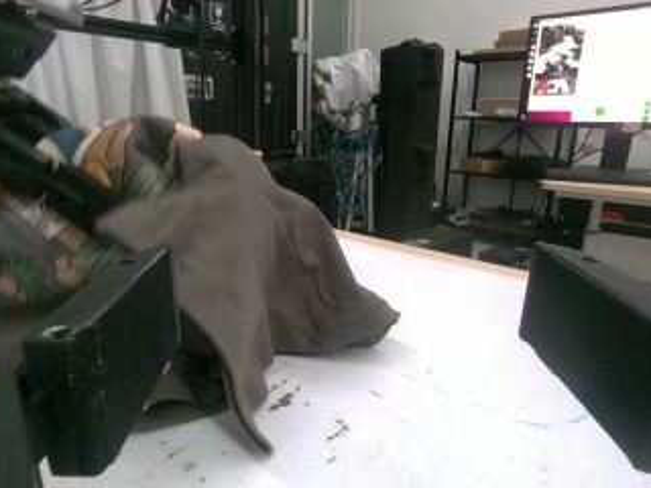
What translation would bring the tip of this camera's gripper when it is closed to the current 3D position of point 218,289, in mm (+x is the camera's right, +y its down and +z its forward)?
(-52, 14, 79)

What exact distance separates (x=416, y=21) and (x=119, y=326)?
3483 mm

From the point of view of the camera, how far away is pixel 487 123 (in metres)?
3.022

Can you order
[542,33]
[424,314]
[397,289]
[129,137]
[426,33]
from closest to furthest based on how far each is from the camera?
[129,137], [424,314], [397,289], [542,33], [426,33]

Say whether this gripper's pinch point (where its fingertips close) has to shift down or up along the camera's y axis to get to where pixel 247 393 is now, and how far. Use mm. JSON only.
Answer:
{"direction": "down", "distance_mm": 61}

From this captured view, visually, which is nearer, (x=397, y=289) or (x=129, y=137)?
(x=129, y=137)

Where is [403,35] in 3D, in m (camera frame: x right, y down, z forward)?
(0.559, -1.495, 3.175)

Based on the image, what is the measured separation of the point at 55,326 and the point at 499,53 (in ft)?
10.110

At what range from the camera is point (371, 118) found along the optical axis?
2595mm

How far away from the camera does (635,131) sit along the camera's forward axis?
136.5 centimetres

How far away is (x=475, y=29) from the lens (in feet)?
9.583

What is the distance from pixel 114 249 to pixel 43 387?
0.143m

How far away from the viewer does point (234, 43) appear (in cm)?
137.4

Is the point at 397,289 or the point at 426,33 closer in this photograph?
the point at 397,289

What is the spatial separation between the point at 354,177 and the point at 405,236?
440mm

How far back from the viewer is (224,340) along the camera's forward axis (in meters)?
0.186

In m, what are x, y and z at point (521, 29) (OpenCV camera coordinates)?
(1.203, -1.318, 2.735)

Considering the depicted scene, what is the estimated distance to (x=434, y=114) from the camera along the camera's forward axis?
2.424 meters

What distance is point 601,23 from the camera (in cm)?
133.9

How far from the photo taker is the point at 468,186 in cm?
318.0

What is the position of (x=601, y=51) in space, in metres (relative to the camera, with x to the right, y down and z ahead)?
(0.835, -0.583, 1.358)

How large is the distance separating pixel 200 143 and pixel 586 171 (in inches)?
58.41

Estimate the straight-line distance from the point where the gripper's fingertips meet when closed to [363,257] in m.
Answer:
0.335

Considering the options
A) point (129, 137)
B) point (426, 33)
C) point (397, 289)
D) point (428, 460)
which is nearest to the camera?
point (428, 460)

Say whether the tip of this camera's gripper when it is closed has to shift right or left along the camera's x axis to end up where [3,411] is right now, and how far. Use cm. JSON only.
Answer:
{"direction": "left", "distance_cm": 4.4}

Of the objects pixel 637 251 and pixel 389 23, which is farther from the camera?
pixel 389 23

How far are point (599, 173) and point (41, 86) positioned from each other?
6.366ft
